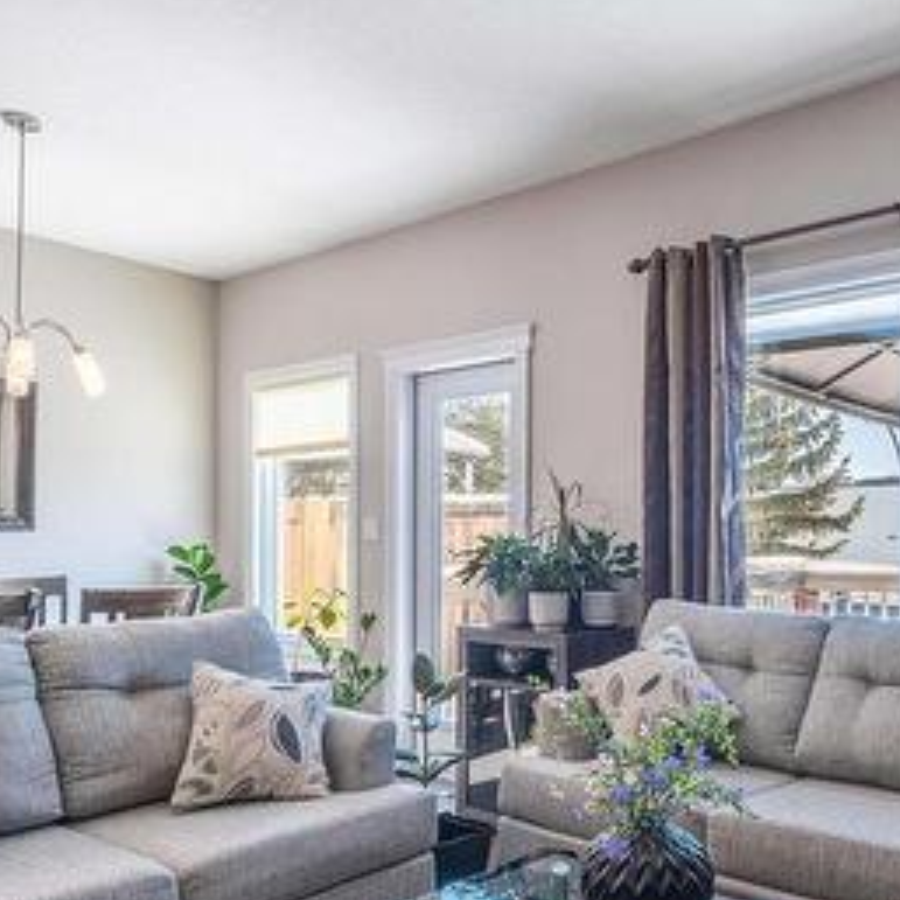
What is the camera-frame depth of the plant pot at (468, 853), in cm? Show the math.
Opposite edges: (444, 811), (444, 884)
Real size across the view: about 23.8 cm
Size in the image = 884 - 811 = 73 px
Focal length: about 1000 px
Distance = focal length * real size / size in the image = 1000 * 23.8 / 73 = 326.0 cm
